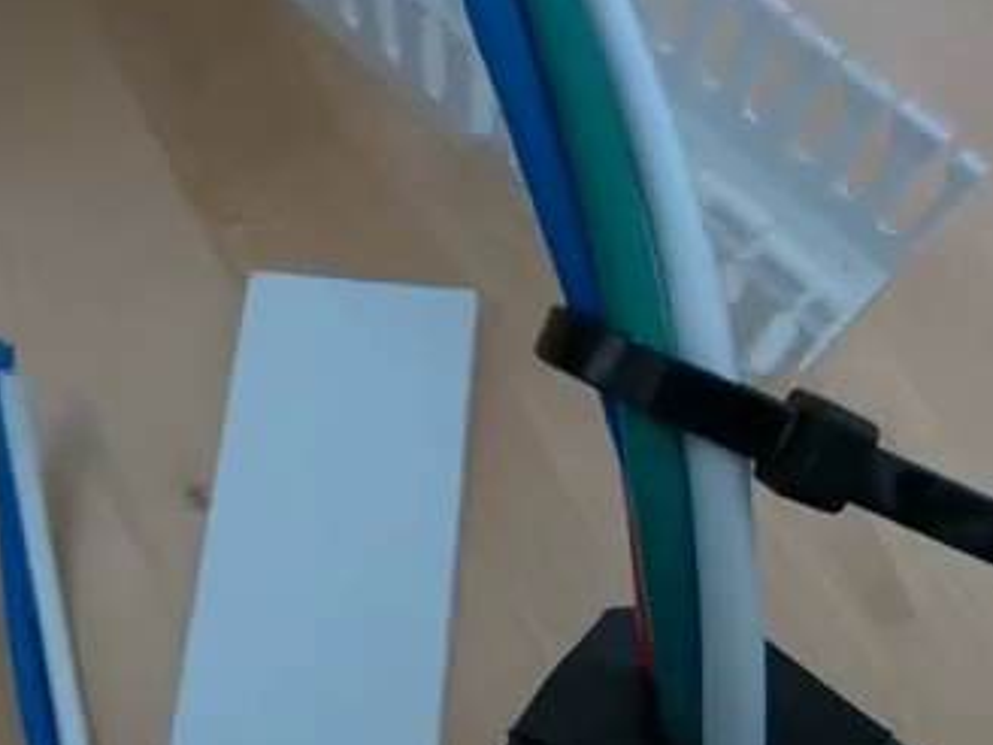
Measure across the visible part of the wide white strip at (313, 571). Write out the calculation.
Actual size ≈ 5.5 cm
Edges: (202, 562), (453, 584)
Size in pixels = √((453 − 202)² + (584 − 562)²) = 252 px
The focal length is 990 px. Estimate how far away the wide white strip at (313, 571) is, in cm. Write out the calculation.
Depth = focal length × actual size ÷ size in pixels = 990 × 5.5 ÷ 252 = 21.6 cm
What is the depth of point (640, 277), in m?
0.080
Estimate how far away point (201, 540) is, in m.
0.220
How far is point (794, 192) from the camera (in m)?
0.263
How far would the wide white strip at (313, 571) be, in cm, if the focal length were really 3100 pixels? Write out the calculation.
Depth = focal length × actual size ÷ size in pixels = 3100 × 5.5 ÷ 252 = 67.7 cm
